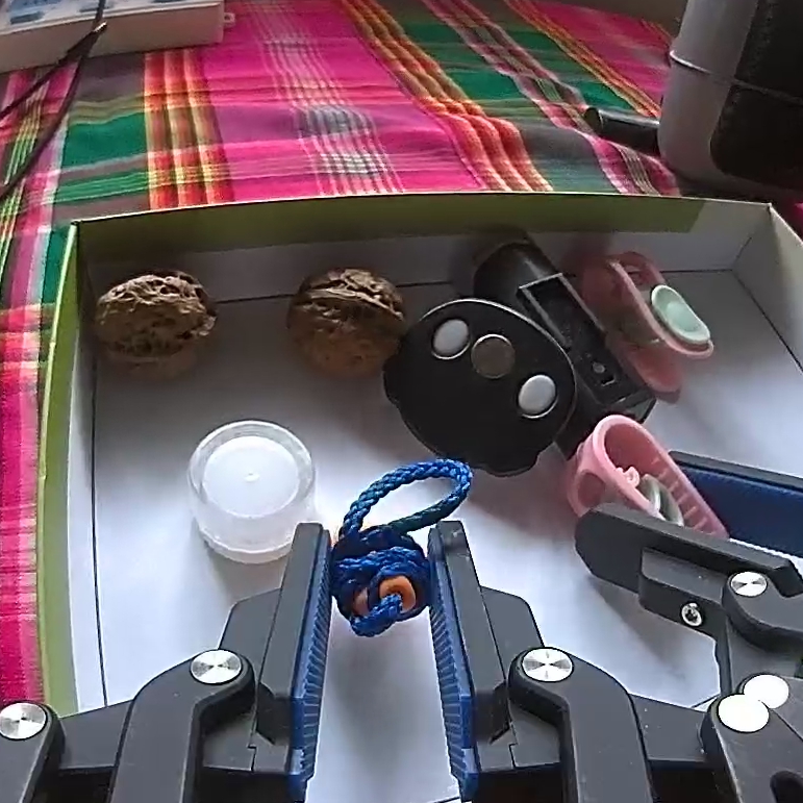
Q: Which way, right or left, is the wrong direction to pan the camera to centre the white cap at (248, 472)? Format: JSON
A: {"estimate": "right"}
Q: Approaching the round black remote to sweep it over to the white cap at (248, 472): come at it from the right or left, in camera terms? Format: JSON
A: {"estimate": "right"}
